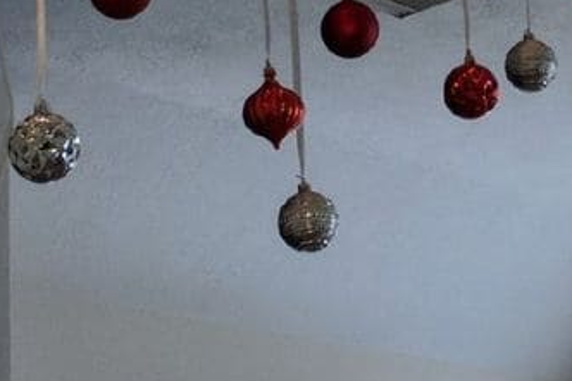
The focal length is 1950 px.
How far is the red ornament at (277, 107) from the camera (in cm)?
151.0
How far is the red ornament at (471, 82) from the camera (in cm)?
179.4
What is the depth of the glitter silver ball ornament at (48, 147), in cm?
128.3
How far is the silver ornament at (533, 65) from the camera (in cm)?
193.6
